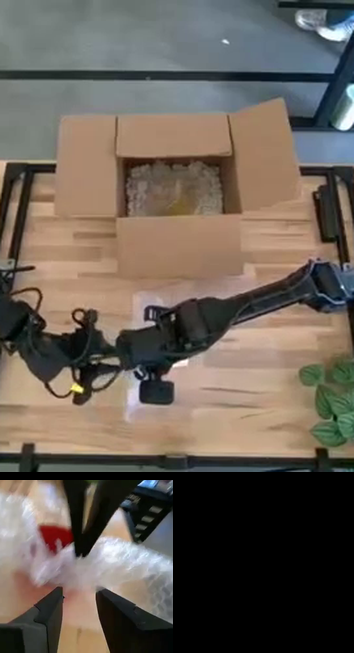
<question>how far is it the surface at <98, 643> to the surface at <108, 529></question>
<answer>29.7 centimetres</answer>
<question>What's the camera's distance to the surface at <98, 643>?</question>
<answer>22.5 centimetres</answer>
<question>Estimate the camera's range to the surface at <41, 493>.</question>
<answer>43.1 centimetres</answer>
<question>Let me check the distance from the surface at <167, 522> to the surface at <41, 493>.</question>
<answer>243.0 centimetres</answer>
